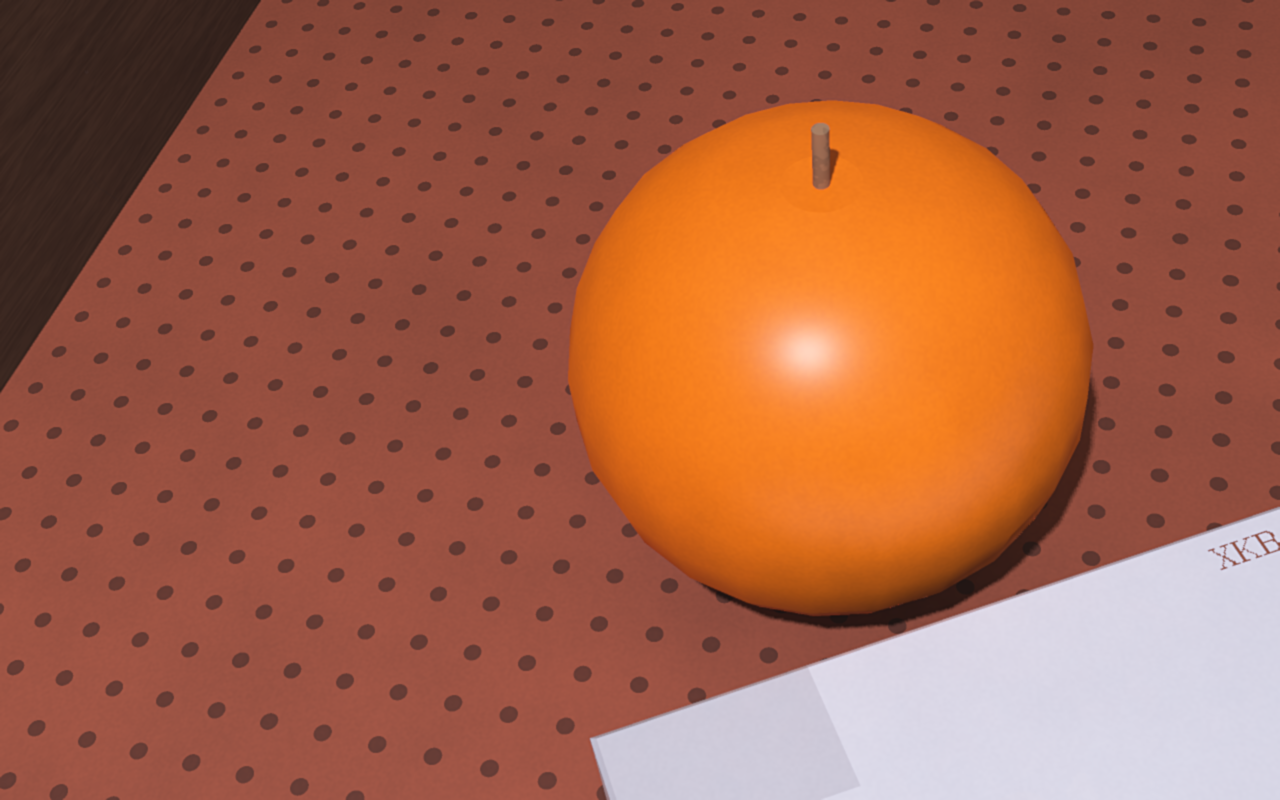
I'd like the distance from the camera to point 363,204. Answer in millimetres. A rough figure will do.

345

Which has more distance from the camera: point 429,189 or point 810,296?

point 429,189

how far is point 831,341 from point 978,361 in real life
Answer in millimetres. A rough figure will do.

21

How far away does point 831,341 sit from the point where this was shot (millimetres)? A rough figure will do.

214

